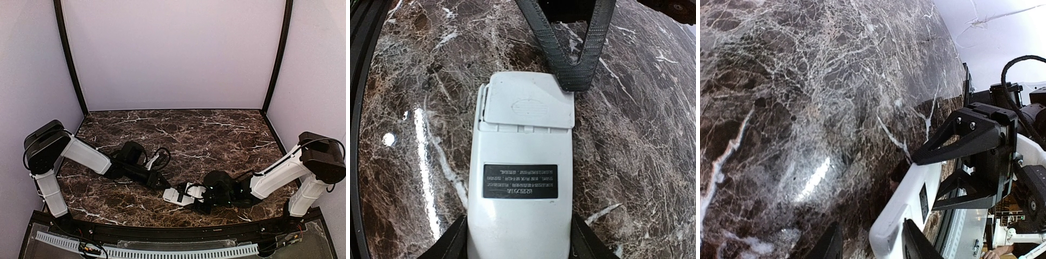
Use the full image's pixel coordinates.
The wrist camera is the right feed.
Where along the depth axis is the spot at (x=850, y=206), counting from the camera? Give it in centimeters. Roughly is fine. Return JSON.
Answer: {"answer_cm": 12}
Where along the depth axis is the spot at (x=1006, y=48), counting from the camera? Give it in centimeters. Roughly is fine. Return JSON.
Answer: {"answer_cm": 46}
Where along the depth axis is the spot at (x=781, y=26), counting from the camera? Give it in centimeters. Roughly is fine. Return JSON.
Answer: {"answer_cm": 9}
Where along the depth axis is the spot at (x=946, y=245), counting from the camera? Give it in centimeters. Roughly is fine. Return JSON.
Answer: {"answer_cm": 23}
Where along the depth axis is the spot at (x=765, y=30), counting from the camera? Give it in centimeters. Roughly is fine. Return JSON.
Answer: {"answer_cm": 9}
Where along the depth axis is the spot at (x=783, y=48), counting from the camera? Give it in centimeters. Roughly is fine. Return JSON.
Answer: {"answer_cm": 10}
